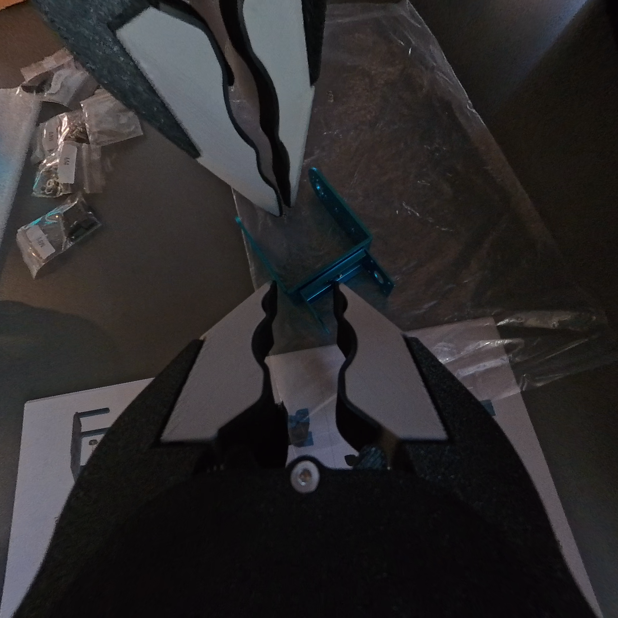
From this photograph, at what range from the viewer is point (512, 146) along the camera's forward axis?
6.61 inches

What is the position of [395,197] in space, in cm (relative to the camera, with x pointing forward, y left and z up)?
(16.9, -5.7, 7.3)

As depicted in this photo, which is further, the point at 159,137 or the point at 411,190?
the point at 159,137

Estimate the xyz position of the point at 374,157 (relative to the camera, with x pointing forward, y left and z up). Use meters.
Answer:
(0.179, -0.045, 0.105)

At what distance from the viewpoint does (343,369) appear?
82 millimetres

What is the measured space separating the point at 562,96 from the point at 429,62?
92 millimetres

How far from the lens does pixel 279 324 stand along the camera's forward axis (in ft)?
0.518

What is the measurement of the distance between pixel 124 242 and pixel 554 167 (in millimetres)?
289

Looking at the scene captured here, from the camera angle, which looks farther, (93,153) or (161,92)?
(93,153)

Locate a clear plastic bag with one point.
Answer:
(418, 167)

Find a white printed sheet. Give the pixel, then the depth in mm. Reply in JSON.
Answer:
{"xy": [50, 451], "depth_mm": 154}

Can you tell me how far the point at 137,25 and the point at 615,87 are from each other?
27.3 centimetres

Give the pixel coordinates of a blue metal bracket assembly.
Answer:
[329,282]

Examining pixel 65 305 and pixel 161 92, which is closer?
pixel 161 92

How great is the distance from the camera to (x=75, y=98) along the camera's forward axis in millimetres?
223

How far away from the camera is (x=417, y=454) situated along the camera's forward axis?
2.33 inches

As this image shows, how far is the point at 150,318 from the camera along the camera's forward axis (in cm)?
16.9

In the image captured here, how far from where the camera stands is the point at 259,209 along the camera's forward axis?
17.9cm

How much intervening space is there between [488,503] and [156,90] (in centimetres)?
14.8

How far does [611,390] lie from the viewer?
0.128 metres
